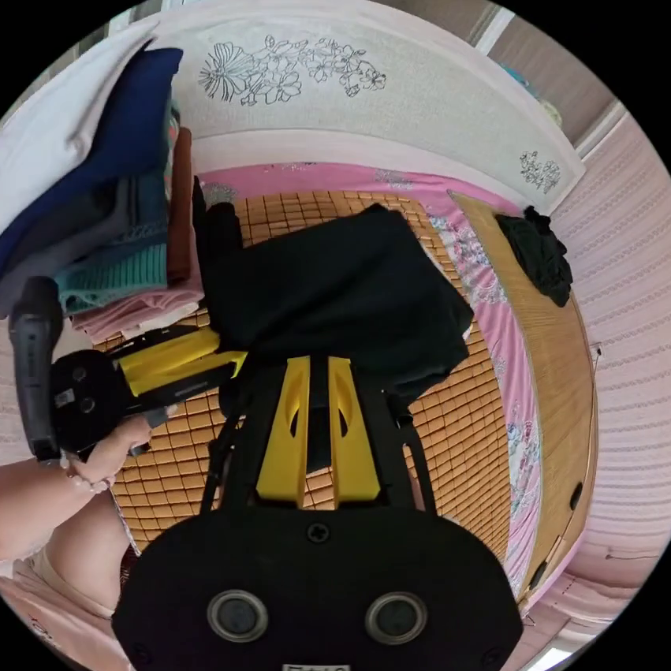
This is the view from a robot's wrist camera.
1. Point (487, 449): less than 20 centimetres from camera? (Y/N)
N
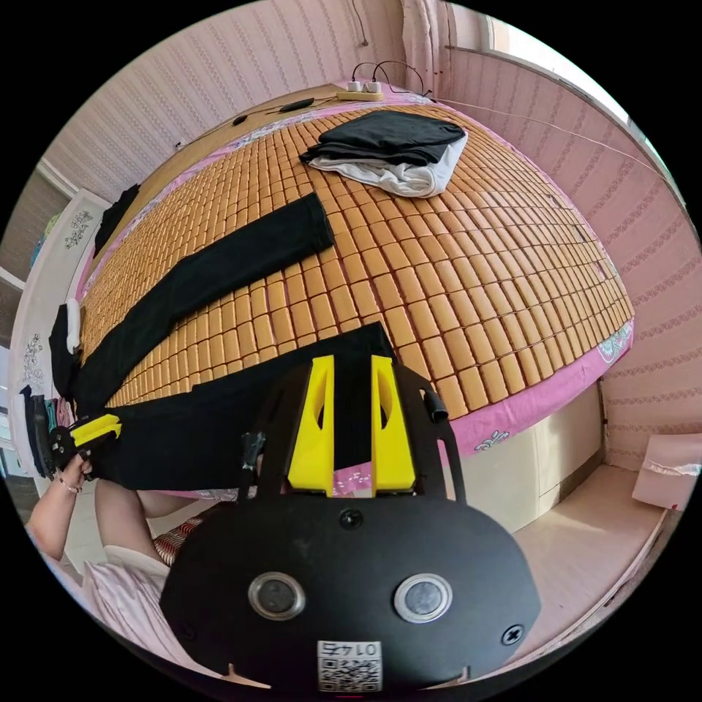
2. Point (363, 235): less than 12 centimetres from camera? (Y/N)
N
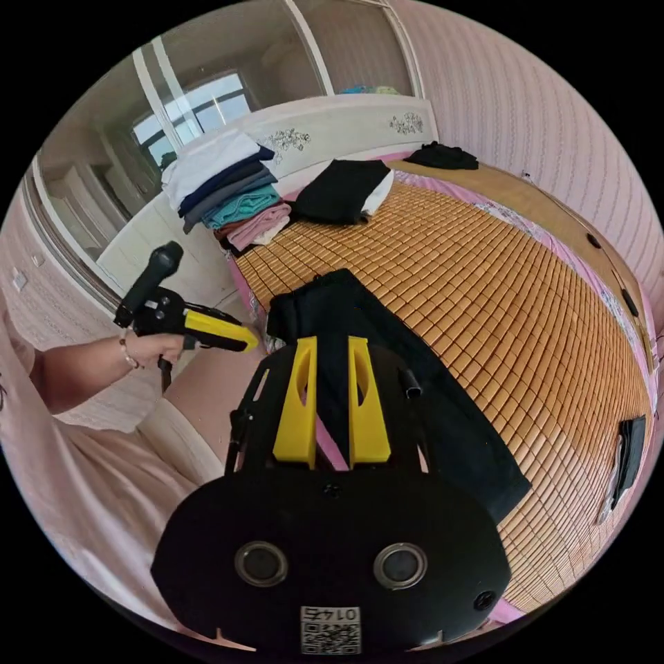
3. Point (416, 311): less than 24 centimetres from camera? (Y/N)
N
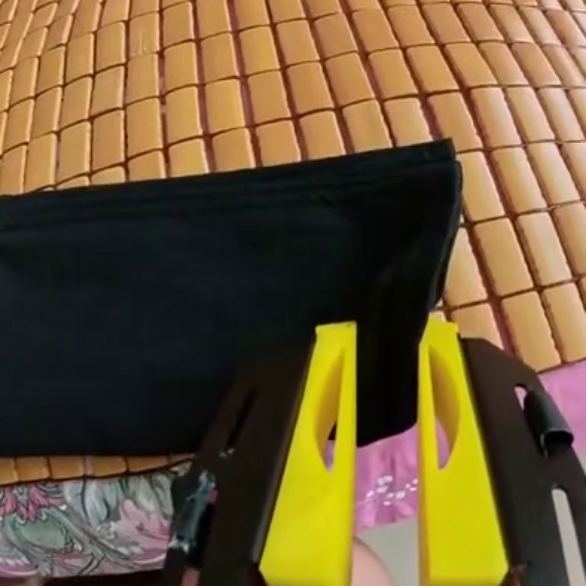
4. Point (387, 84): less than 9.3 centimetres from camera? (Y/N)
N
